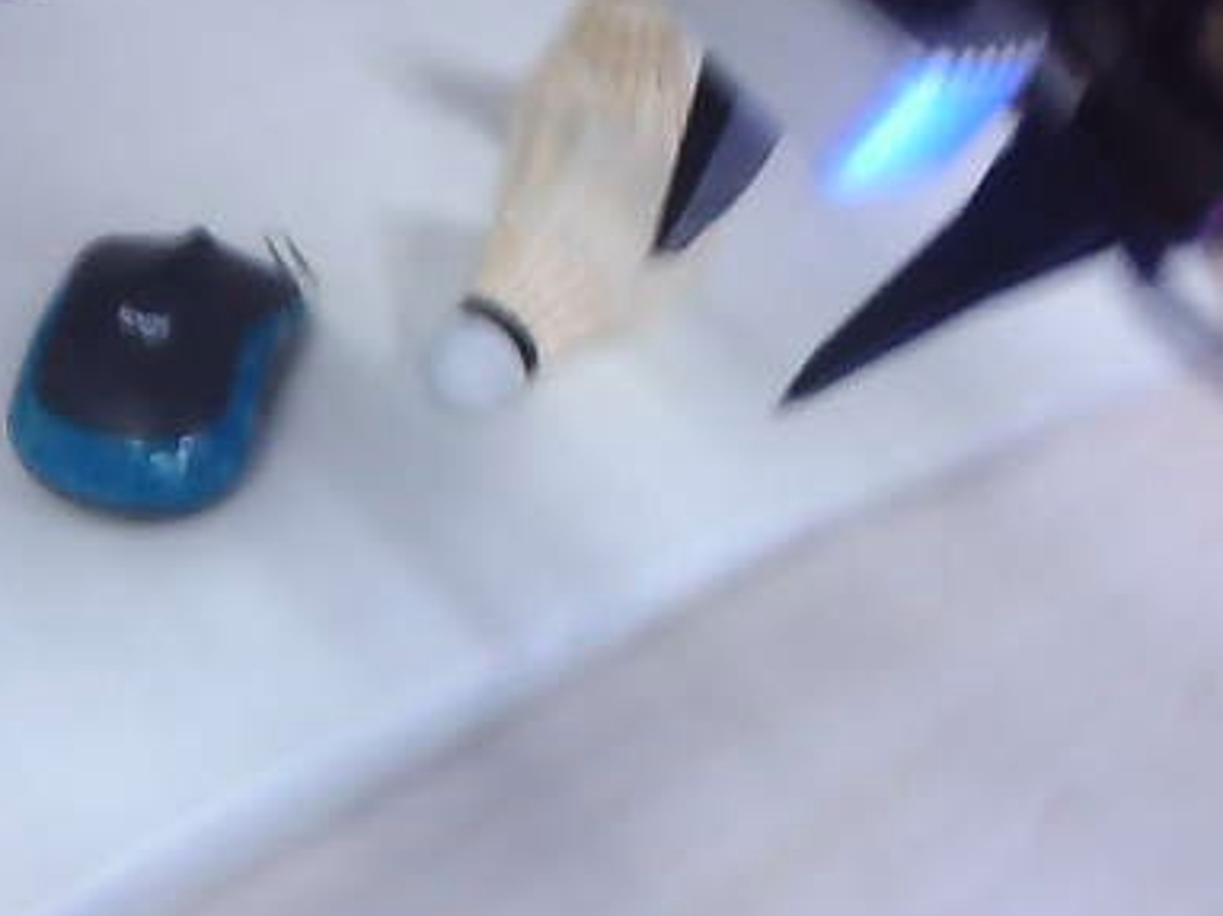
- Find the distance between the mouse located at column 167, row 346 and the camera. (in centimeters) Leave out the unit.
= 33.0
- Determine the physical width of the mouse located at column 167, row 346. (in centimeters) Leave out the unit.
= 5.5
